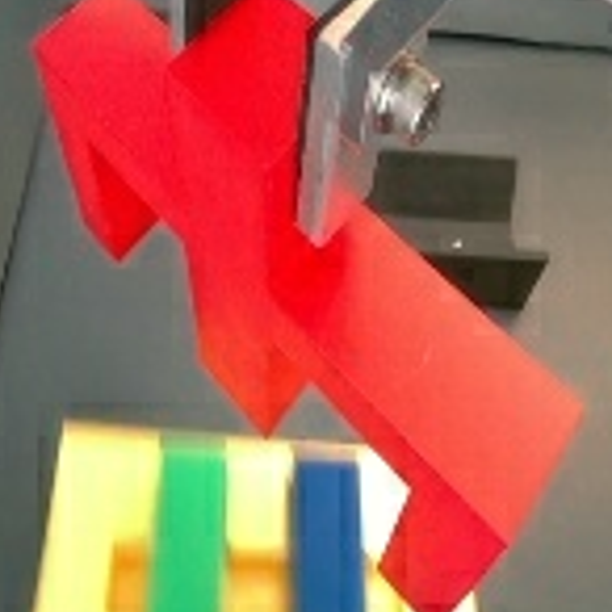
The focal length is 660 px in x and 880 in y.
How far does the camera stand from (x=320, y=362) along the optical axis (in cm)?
16.2

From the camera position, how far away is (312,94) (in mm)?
126

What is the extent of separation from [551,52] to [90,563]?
1.781 feet

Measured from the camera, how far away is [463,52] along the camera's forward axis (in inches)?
25.02

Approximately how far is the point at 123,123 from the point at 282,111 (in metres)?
0.063

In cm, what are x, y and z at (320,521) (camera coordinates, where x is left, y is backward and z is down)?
(-0.7, -34.4, 8.3)

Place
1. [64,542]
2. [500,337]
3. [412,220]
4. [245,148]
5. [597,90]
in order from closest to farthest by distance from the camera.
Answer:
[245,148] → [500,337] → [64,542] → [412,220] → [597,90]

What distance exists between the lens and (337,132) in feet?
0.413

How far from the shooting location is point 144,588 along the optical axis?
0.355 metres

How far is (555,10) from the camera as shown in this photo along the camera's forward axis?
2.199 ft

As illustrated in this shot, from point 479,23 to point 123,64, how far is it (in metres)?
0.531

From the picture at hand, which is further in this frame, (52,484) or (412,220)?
(412,220)

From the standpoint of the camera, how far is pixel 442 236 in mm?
529

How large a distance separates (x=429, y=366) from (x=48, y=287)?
387 mm

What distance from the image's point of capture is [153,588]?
318mm

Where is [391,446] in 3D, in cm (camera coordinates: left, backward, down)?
(-2.0, -15.9, 2.5)

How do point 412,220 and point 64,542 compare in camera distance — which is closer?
point 64,542

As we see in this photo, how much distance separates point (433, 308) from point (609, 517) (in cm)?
35.0

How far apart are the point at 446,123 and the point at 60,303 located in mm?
348

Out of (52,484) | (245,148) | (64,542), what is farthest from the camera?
(52,484)

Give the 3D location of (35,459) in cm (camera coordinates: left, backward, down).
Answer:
(17.9, -41.9, 7.6)

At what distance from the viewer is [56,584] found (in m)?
0.337

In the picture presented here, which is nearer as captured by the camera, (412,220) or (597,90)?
(412,220)
